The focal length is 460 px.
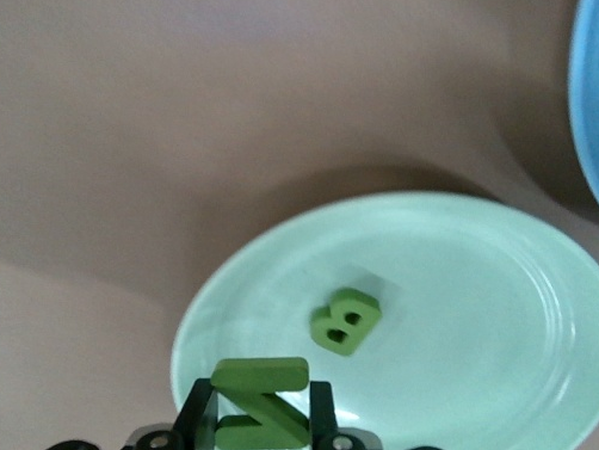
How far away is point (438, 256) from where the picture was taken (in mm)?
192

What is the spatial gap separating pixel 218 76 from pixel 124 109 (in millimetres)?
38

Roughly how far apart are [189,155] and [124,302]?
0.081m

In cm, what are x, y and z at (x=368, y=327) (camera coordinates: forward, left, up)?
(20.4, -3.0, -4.6)

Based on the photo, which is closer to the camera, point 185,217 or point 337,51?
point 337,51

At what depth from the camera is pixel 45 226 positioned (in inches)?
7.68

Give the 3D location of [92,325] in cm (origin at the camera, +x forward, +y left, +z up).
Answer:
(21.9, 10.0, -4.9)

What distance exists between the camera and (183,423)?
0.127 meters

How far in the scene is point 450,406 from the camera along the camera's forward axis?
0.234m

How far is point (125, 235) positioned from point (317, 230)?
0.274 feet

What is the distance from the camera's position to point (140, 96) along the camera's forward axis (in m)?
0.170

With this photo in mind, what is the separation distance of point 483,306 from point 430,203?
0.215 ft

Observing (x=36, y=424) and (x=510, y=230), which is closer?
(x=510, y=230)

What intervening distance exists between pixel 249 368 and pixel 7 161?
129 millimetres

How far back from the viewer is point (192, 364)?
19.7cm

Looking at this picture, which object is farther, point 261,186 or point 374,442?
point 261,186

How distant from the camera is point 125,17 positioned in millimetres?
158

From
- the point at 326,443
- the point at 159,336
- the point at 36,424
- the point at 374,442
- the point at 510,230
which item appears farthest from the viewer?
the point at 36,424

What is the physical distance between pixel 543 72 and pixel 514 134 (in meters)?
0.023

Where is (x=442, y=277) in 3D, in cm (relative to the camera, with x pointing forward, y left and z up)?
(19.9, -6.1, -2.3)

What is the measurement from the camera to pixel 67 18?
15.9 centimetres

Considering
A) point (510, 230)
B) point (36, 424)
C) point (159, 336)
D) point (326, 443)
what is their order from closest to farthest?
point (326, 443)
point (510, 230)
point (159, 336)
point (36, 424)

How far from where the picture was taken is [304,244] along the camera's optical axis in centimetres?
18.3
